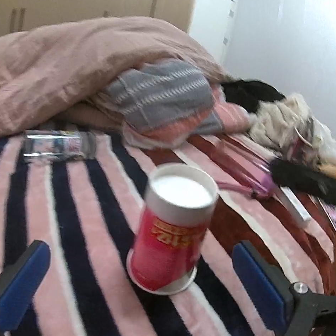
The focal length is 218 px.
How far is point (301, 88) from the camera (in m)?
1.652
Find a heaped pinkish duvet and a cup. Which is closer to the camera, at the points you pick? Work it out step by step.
Heaped pinkish duvet: pixel (78, 66), depth ≈ 47.7 cm
Cup: pixel (172, 232), depth ≈ 16.3 cm
Comparison: 16.3 < 47.7
Closer: cup
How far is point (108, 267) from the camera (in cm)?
22.9
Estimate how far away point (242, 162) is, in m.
0.468
